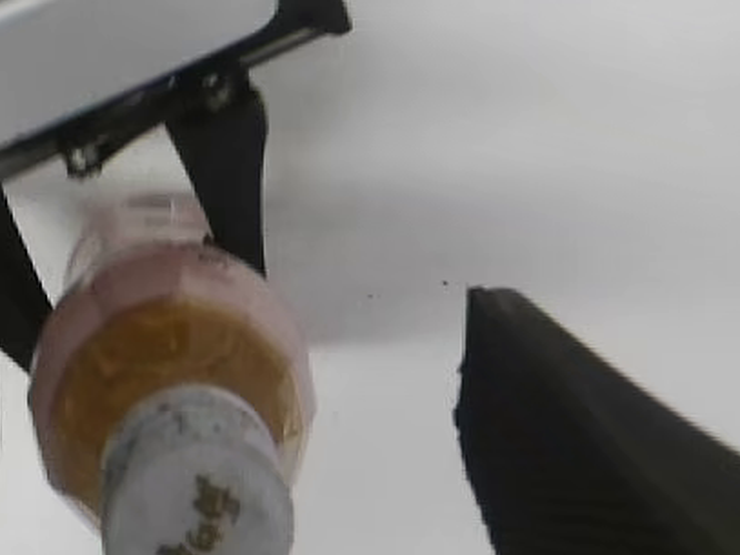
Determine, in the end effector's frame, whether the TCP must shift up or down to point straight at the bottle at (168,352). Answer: Down
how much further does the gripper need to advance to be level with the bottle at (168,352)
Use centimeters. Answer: 4.2 cm
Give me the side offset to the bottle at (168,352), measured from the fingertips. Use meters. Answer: Left: 0.012 m
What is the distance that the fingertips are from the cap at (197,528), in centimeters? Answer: 3.0 cm
